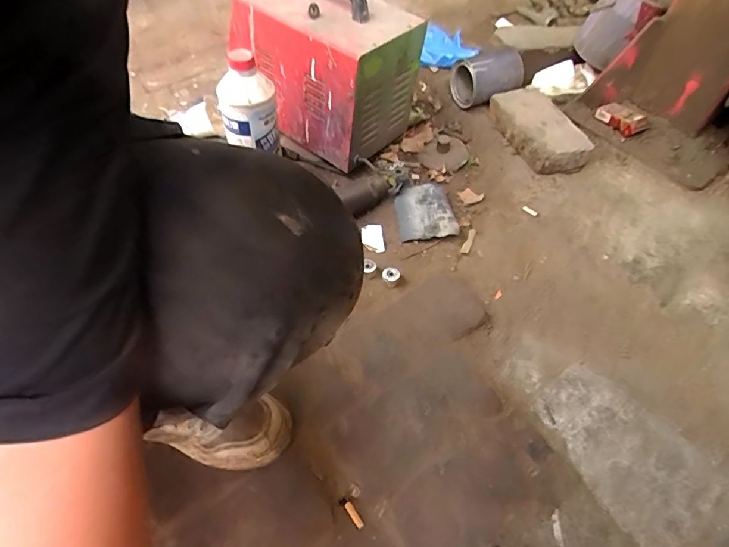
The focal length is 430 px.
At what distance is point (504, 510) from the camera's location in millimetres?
535

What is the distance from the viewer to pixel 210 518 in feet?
1.774

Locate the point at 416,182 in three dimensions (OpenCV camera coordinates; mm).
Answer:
(111, -194, 928)

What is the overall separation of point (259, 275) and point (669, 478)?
59.7 cm

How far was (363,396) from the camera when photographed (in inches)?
24.41

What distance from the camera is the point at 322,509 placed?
1.774 feet

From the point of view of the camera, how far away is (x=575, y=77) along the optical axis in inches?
40.76

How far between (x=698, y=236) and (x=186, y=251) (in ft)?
2.855

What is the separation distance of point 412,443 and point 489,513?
122mm

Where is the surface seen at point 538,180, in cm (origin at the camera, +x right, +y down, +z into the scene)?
(35.7, -19.0, 89.5)

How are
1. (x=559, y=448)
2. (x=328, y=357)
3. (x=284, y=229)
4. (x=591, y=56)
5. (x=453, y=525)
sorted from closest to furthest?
(x=284, y=229) < (x=453, y=525) < (x=559, y=448) < (x=328, y=357) < (x=591, y=56)

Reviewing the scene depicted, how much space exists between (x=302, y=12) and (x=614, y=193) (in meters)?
0.676

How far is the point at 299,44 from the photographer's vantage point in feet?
2.504

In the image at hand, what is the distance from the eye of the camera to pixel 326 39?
2.375 ft

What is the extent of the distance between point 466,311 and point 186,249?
0.554m

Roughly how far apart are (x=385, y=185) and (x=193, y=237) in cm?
70.0

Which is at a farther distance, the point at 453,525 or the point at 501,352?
the point at 501,352

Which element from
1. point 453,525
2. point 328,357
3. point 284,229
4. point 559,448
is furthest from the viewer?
point 328,357

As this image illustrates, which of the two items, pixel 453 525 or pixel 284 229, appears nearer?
pixel 284 229

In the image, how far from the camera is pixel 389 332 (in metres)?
0.698

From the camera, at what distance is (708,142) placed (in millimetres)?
878

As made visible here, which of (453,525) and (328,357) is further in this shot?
(328,357)

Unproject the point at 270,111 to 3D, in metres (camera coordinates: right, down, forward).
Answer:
(-0.164, -0.283, 0.760)
